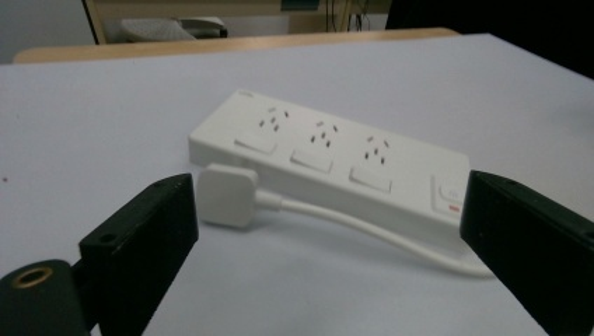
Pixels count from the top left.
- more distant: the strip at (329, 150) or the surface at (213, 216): the strip at (329, 150)
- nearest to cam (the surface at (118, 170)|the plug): the plug
